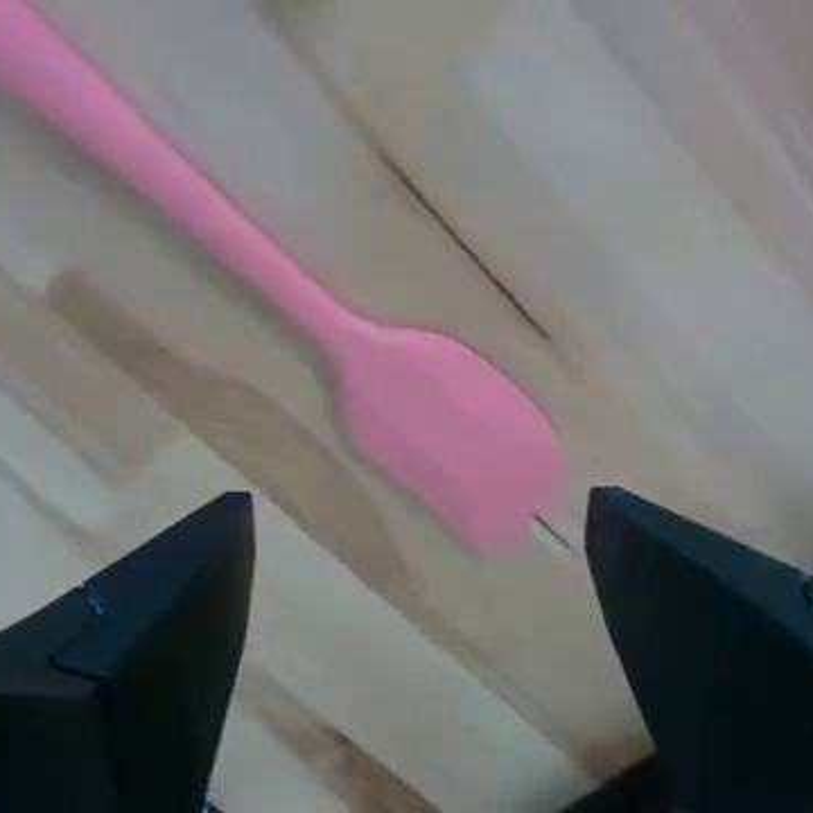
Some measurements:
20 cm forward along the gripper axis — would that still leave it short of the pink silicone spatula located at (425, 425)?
no

